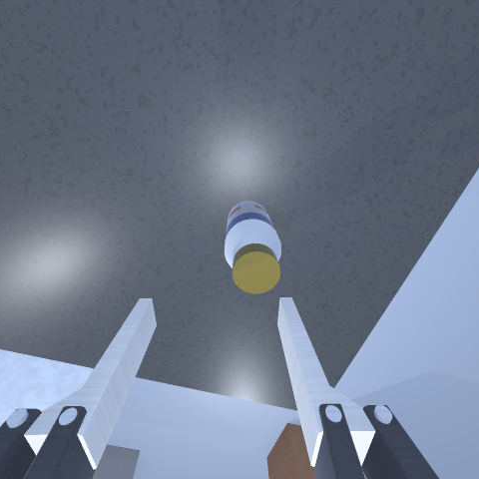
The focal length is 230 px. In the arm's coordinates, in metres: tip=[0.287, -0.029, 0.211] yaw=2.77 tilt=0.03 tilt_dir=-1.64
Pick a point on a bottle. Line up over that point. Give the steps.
Bottle: at (251, 247)
Spot straight below the gripper: (226, 231)
Gap right in the picture ≈ 0.021 m
Gap up in the picture ≈ 0.026 m (measured in the arm's xy plane; from this camera angle, the point appears below the landing spot)
Picture right, in the arm's axes = (cos(yaw), sin(yaw)) = (cos(2.77), sin(2.77)) = (-0.932, 0.363)
Picture up, in the arm's axes = (-sin(yaw), cos(yaw)) = (-0.363, -0.932)
Move = gap right × picture right + gap up × picture up = 0.021 × (-0.932, 0.363) + 0.026 × (-0.363, -0.932) = (-0.029, -0.017) m
New position = tip + move = (0.287, -0.029) + (-0.029, -0.017) = (0.258, -0.046) m
Distance to move = √((-0.029)² + (-0.017)²) = 0.034 m
Lined up before moving (within 0.02 m)? 0.034 ≥ 0.02, so no
